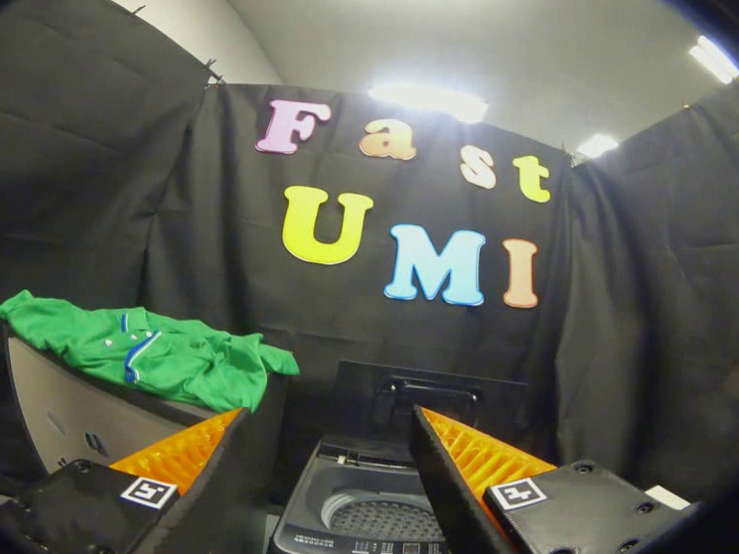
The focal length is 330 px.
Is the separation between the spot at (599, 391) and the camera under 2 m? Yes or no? yes
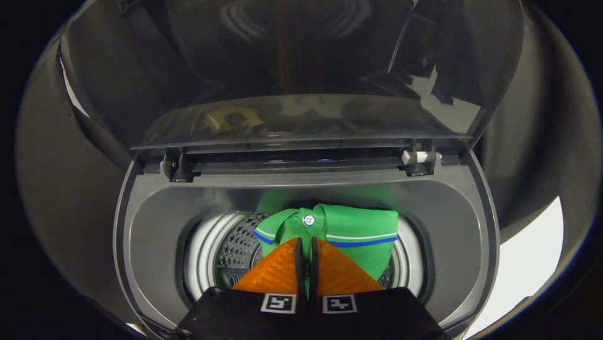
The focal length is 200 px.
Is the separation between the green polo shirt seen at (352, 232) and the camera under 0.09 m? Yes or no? no
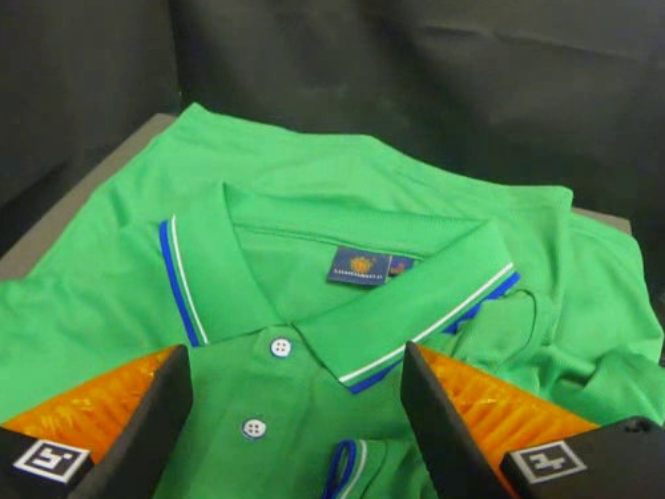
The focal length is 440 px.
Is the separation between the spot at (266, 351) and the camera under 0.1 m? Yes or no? no
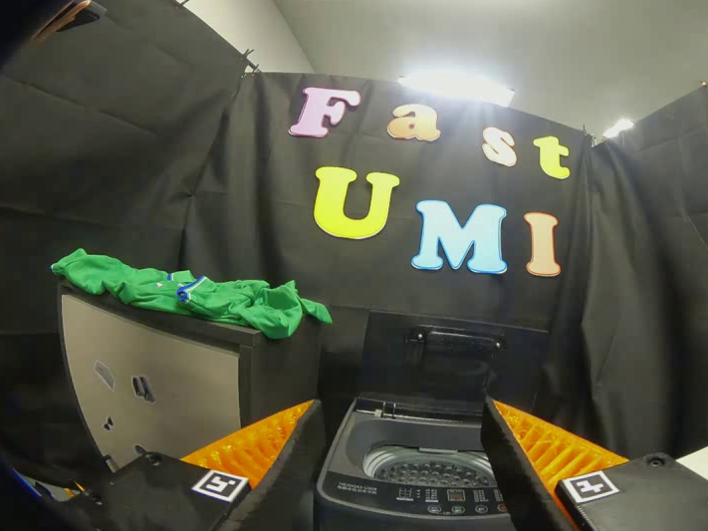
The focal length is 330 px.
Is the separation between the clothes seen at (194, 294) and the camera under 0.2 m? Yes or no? no
